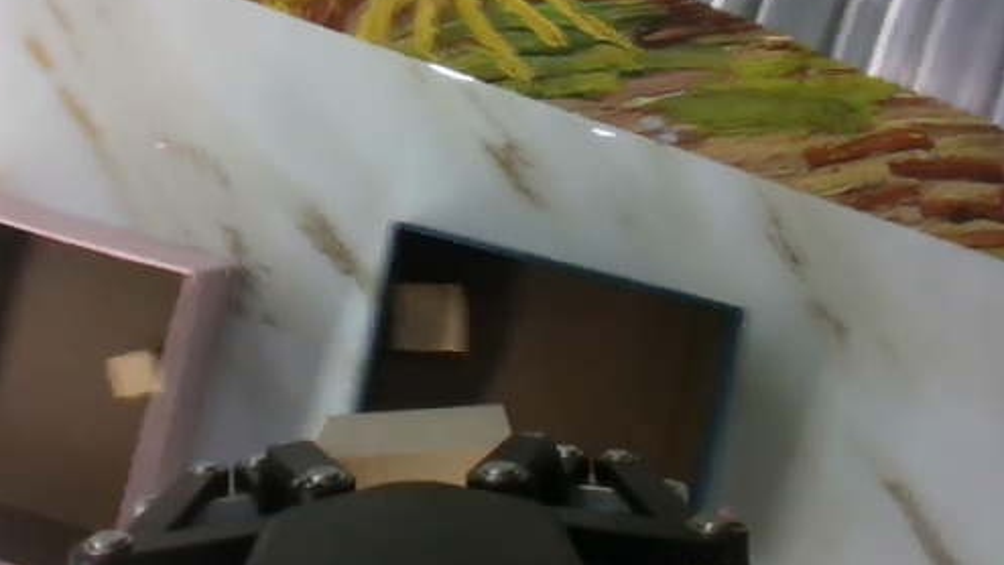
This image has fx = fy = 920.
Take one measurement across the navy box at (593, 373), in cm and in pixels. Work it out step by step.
Actual size ≈ 15.0 cm
Edge pixels: (378, 318), (724, 407)
Apparent size = √((724 − 378)² + (407 − 318)²) = 357 px
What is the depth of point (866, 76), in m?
0.44
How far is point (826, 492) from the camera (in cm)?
43.5
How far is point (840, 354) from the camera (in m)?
0.44
